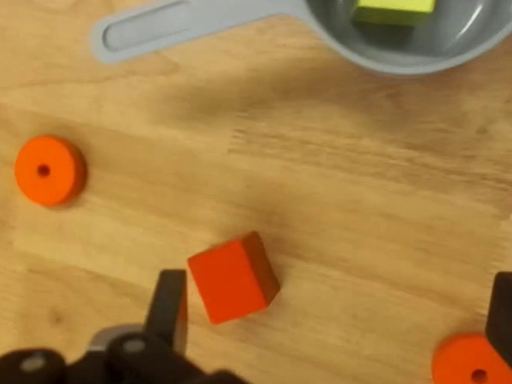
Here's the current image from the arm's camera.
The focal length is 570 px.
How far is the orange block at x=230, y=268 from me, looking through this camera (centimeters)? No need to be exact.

~25 cm.

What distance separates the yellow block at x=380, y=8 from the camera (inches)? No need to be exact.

~9 in.

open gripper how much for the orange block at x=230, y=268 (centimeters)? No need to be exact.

~4 cm.

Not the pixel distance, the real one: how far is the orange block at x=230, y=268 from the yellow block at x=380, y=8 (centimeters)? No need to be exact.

~12 cm.

